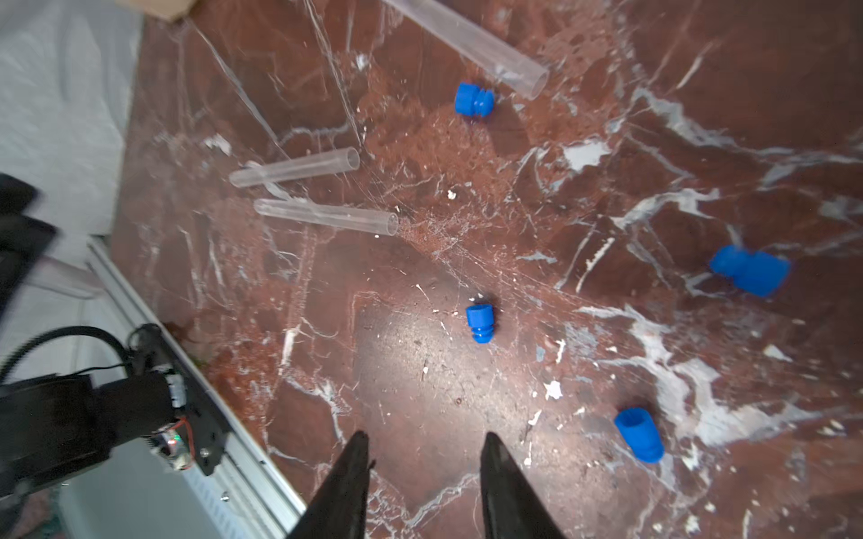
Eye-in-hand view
up/down move to align with the tube at [492, 55] (tool frame): 0.115 m up
the blue stopper at [633, 421] from gripper fingertips: 0.120 m
the tube at [492, 55] left/right of gripper: right
